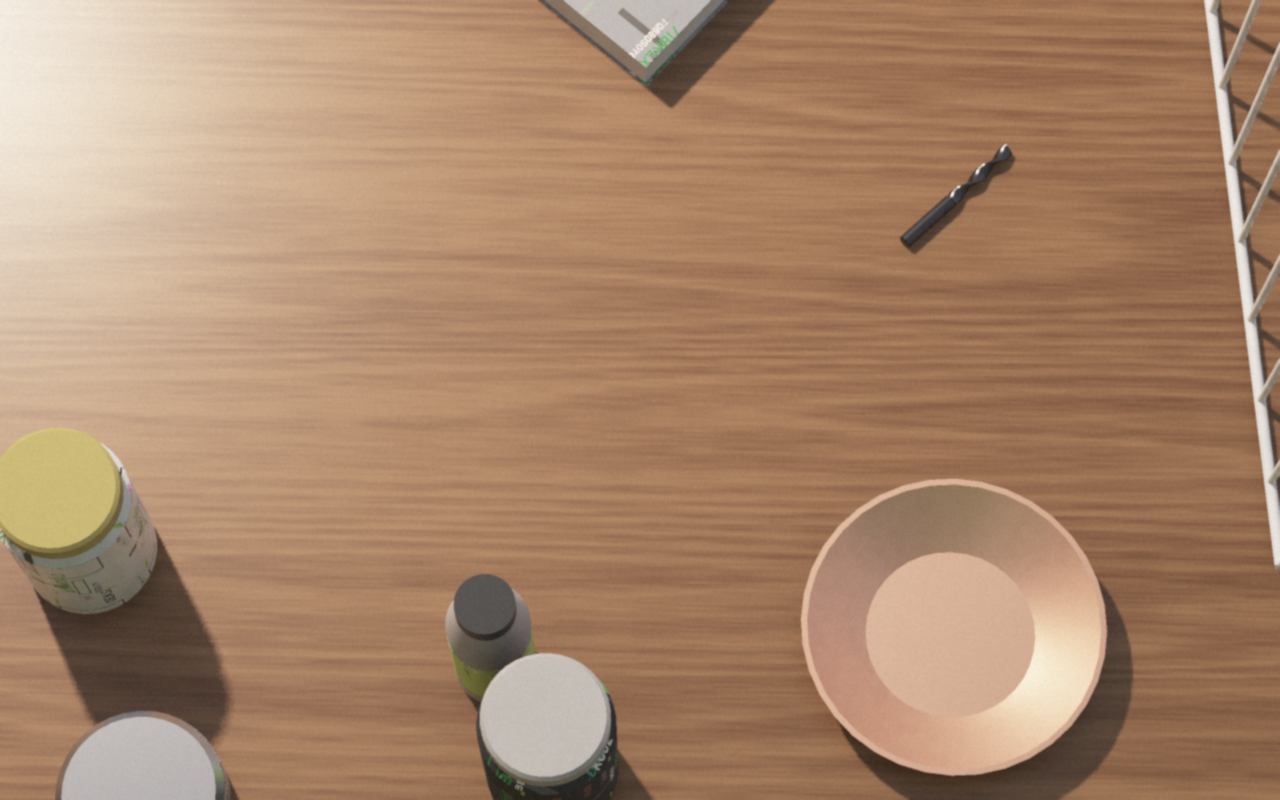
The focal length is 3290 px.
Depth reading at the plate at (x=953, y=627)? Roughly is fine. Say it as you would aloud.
One hundred seventy centimetres.
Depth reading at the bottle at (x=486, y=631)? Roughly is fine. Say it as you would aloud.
One hundred fifty-eight centimetres.
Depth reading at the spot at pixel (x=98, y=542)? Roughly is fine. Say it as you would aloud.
One hundred sixty-one centimetres.
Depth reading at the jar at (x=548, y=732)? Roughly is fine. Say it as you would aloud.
One hundred fifty-six centimetres.
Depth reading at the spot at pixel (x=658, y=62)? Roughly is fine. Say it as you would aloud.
One hundred eighty centimetres.
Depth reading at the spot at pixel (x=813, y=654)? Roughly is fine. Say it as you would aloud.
One hundred sixty-eight centimetres.
